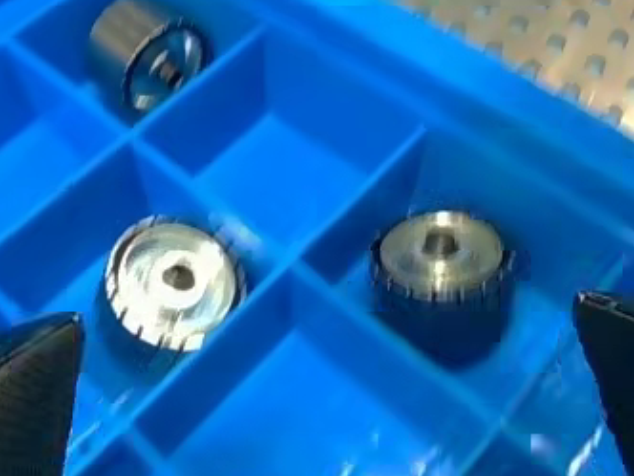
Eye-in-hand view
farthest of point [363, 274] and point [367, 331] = point [363, 274]
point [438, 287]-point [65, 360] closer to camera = point [65, 360]
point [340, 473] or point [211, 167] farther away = point [211, 167]
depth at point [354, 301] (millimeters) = 194
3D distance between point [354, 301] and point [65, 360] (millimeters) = 106
